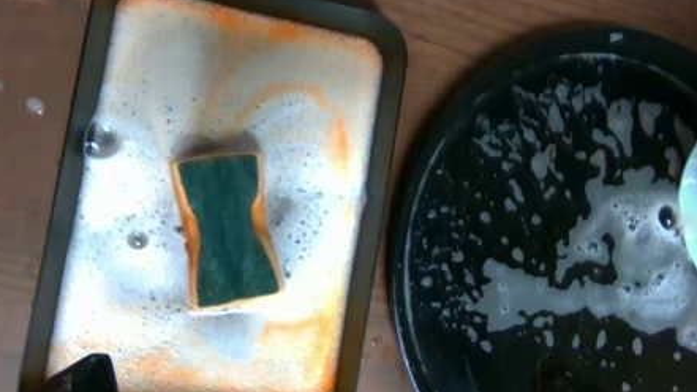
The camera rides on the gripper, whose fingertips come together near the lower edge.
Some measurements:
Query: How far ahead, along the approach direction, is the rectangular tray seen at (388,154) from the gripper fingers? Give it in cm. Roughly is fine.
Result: 26 cm.
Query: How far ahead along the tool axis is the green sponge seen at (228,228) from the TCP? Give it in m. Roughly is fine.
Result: 0.19 m.
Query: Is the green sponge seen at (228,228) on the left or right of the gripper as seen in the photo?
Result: Left.
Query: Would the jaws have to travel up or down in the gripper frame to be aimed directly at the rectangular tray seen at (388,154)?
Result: Down.
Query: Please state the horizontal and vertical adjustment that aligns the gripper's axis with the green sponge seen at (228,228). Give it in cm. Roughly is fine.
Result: Left 5 cm and down 8 cm.
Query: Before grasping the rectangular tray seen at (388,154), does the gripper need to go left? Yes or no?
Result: No.
